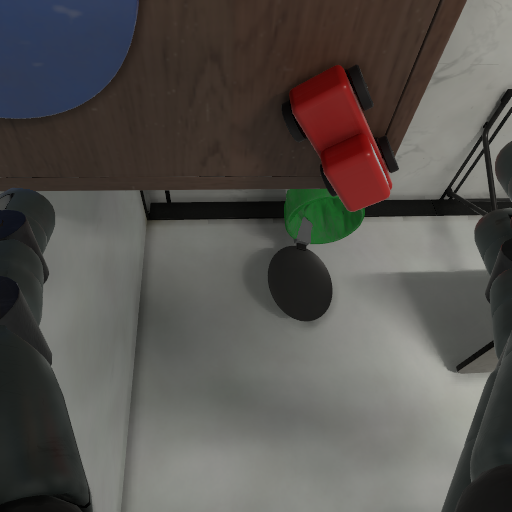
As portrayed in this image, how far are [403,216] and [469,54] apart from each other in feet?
2.192

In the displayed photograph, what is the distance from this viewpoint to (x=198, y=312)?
4.700 feet

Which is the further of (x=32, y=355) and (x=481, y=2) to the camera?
(x=481, y=2)

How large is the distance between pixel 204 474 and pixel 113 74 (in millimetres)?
1149

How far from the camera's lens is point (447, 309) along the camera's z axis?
1508mm

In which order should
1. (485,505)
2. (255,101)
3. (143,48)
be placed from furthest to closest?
(255,101), (143,48), (485,505)

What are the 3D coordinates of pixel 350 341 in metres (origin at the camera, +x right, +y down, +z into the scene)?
(0.323, 0.292, 1.412)

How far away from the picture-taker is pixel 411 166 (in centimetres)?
161.7

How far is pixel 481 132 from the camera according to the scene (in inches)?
58.98

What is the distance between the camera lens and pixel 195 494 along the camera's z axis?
1130 mm

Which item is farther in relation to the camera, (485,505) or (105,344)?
(105,344)

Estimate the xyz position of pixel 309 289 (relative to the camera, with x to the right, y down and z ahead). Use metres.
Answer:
(0.189, 0.119, 1.463)

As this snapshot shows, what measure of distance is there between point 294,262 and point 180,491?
2.573 ft

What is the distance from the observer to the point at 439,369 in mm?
1378

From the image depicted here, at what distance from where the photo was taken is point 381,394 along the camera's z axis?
1318mm

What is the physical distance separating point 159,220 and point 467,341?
1221 millimetres

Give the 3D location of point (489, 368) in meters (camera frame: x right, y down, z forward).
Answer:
(0.753, 0.363, 1.333)

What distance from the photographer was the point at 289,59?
0.293 m

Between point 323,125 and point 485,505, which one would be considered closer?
point 485,505

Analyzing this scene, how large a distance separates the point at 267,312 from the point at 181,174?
111.2cm

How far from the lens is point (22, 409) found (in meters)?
0.061

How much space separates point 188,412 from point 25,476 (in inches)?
50.65

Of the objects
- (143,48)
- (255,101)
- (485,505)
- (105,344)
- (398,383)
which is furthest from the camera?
(398,383)
